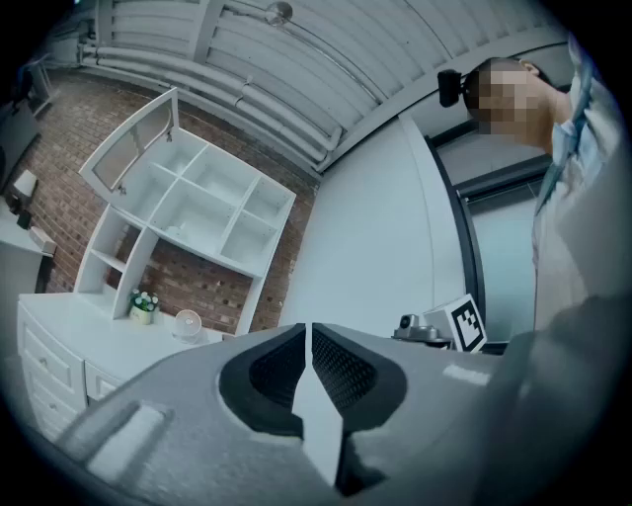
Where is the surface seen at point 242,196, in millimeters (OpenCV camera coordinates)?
(-561, -434, 1070)

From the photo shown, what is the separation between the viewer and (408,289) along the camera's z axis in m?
0.50

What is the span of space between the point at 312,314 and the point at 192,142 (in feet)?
4.65

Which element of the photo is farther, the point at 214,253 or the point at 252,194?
the point at 252,194

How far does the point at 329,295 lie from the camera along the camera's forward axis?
0.83 metres

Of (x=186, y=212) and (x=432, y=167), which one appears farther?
(x=186, y=212)

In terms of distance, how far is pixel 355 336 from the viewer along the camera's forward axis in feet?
0.27

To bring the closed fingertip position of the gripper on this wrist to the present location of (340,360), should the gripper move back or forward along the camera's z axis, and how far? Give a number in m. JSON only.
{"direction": "back", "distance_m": 0.039}

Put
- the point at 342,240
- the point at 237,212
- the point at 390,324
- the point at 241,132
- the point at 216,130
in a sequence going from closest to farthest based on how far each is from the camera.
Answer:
the point at 390,324 → the point at 237,212 → the point at 342,240 → the point at 216,130 → the point at 241,132

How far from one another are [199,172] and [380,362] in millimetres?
1330

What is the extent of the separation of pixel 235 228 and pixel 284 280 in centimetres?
57.7

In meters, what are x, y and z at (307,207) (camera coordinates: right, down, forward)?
(-0.065, -0.466, 1.530)

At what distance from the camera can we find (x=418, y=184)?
24.88 inches

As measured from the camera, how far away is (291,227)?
1.38m

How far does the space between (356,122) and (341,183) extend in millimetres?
781

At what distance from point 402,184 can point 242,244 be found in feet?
3.62

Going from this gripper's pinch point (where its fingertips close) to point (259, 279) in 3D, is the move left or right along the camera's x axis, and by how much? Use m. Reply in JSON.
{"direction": "left", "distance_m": 0.349}

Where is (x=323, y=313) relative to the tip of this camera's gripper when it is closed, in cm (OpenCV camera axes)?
(4.7, 30.3, 69.9)

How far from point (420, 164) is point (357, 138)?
0.94m

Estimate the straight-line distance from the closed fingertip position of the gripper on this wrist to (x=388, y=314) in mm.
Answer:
536

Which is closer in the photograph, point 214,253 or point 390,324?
point 390,324

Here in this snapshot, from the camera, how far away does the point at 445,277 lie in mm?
393

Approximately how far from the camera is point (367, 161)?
3.604 feet

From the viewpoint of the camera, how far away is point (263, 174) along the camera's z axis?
0.95 m

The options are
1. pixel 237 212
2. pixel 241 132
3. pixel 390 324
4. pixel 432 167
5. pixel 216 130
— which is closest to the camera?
pixel 390 324

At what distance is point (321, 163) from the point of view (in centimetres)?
143.3

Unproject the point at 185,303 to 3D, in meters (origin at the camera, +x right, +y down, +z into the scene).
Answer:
(-0.861, 0.354, 0.785)
